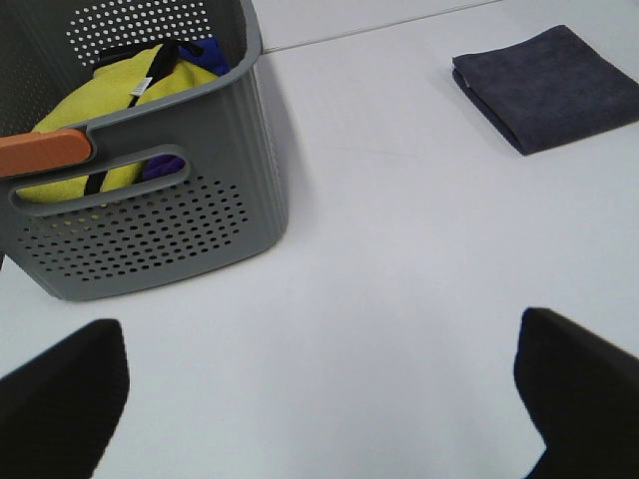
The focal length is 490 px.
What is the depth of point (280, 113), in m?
0.580
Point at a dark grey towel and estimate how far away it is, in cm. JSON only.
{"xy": [546, 90], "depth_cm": 52.6}
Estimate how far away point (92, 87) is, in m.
0.491
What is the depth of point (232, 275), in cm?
43.8
